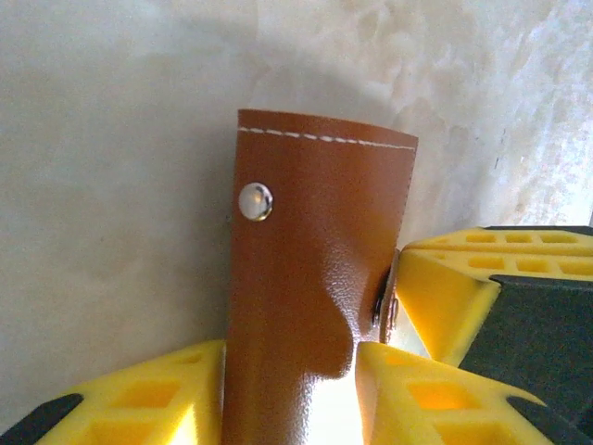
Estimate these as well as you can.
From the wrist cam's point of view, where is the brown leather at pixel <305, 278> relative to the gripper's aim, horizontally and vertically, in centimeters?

right 0.2 centimeters, then up 3.2 centimeters

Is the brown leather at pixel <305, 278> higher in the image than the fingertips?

yes

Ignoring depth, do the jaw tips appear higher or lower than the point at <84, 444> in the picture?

higher

